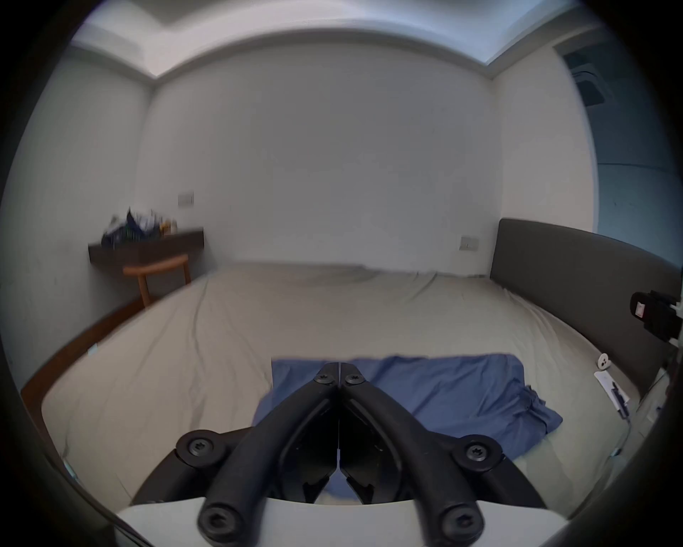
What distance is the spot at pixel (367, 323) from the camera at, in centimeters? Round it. 68 centimeters or so.
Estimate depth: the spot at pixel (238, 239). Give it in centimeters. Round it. Somewhere near 131 centimeters.
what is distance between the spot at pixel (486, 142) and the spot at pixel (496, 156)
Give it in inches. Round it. Roughly 6 inches in a straight line.
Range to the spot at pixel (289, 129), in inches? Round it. Around 43 inches.
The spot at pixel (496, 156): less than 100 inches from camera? yes
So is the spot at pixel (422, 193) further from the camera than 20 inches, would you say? yes
